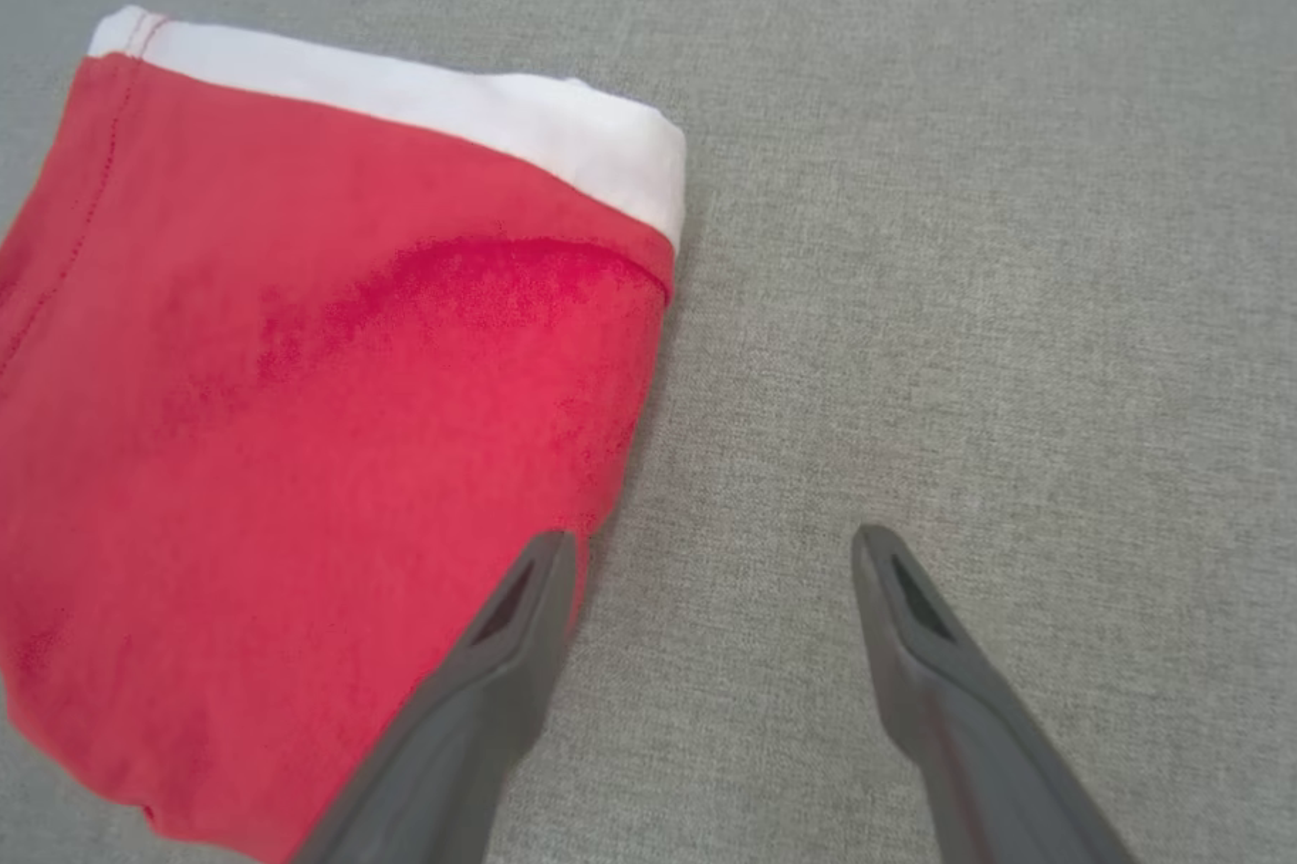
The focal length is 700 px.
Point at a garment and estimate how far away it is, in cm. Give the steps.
Location: (283, 380)
Edge pixels: (79, 779), (457, 74)
Apparent size = sqrt((457 - 79)^2 + (779 - 74)^2) = 800 px
Physical size: about 17.4 cm
Distance from the camera = focal length * physical size / apparent size = 700 * 17.4 / 800 = 15.2 cm
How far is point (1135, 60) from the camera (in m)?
0.19
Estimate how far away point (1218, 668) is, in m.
0.15
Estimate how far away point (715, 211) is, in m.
0.19
